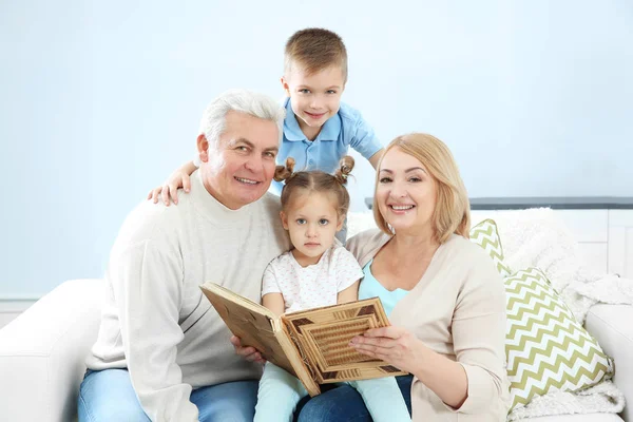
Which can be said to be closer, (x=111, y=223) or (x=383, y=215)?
(x=383, y=215)

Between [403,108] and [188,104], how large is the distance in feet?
3.42

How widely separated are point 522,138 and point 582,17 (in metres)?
0.63

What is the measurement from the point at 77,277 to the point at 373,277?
2.26m

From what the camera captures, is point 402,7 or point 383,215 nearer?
point 383,215

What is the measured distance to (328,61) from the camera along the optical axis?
233 centimetres

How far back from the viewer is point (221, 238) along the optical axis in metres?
2.02

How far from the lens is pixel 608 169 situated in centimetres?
377

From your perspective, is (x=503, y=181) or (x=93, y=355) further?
(x=503, y=181)

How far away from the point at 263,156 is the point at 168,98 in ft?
6.34

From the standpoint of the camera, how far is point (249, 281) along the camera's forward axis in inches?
81.2

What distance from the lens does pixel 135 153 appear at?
3795 millimetres

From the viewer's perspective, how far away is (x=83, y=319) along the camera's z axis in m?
2.30

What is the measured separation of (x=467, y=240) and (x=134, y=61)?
2284 mm

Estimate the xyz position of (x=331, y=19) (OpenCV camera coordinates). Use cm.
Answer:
(7, -91, 371)

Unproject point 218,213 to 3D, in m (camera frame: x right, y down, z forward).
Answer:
(-0.25, 0.01, 2.02)

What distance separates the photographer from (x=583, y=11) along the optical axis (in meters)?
3.68

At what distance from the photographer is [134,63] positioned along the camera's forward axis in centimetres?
377

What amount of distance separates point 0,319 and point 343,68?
2.46 m

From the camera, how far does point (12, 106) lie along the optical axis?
382cm

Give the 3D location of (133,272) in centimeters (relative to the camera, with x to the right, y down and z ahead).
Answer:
(-44, 15, 188)
